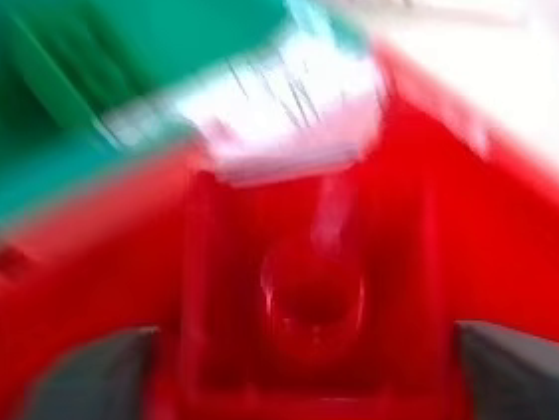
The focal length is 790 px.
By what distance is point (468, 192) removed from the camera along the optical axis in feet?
0.629

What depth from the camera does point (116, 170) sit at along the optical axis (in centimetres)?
14.7

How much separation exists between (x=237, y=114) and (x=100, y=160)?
0.031 meters

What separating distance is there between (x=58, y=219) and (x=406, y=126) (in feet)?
0.304

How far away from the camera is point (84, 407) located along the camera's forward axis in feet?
0.243

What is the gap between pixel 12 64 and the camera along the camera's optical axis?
24.2cm

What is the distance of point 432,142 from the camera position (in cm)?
19.3

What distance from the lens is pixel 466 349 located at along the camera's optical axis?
0.319 feet

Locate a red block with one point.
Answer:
(321, 289)

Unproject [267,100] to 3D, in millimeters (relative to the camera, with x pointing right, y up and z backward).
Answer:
(-3, 23, -170)

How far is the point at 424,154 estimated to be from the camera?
195 millimetres

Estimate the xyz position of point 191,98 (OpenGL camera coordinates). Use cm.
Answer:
(-1.8, 2.3, -16.6)

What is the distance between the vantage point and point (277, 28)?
0.696 ft
